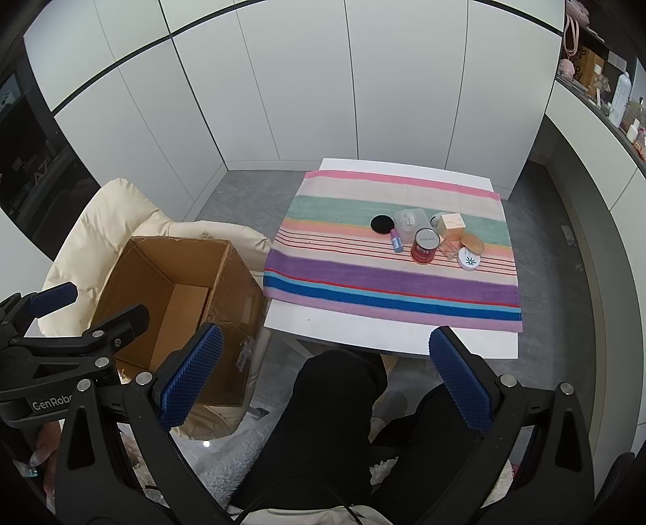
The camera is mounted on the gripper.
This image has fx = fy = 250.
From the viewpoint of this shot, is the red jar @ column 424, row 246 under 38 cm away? No.
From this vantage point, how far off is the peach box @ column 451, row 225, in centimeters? Approximately 50.5 cm.
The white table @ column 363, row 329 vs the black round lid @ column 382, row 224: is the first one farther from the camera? No.
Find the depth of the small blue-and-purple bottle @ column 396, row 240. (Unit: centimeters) Approximately 55.5 cm.
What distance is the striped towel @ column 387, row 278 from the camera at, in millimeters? Approximately 516 mm.
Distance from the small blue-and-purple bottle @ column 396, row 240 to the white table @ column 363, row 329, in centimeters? Approximately 22.0 cm.
